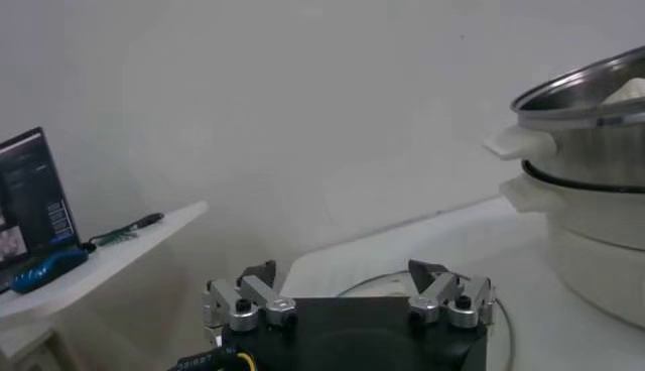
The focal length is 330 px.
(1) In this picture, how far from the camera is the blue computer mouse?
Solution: Looks like 46.9 centimeters.
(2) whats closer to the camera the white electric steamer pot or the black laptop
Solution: The white electric steamer pot is closer.
